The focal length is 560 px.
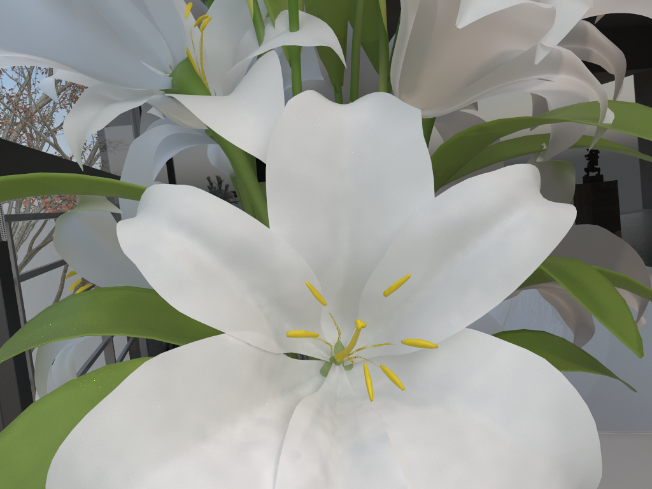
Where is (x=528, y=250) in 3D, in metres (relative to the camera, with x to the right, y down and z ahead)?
(0.08, 0.00, 0.21)

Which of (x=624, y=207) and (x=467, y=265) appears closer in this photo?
(x=467, y=265)

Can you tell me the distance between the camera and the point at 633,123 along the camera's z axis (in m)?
0.24

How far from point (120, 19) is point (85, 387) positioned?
164 millimetres

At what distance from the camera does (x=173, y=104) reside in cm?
31

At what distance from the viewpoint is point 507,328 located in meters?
2.39

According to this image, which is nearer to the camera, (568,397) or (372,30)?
(568,397)

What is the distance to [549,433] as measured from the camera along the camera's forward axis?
0.21m

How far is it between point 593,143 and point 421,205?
0.08 meters

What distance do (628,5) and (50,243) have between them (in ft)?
6.27

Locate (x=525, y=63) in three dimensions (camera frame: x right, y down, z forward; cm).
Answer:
(9, -8, 26)

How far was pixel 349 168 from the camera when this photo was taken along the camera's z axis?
0.80ft

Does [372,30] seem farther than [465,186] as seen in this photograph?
Yes

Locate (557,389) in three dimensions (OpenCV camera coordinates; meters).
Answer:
(0.09, 0.06, 0.21)

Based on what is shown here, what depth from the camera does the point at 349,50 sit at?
0.47 metres

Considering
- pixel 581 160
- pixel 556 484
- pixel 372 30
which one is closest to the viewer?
pixel 556 484

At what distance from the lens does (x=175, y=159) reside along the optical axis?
11.6 feet

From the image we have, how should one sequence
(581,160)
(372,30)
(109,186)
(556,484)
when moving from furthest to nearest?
(581,160) > (372,30) > (109,186) > (556,484)

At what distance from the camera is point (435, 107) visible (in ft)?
0.93

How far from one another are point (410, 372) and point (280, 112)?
0.13 metres

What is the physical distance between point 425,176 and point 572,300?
286 mm

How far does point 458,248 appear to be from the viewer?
0.22m

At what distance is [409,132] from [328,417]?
12 cm
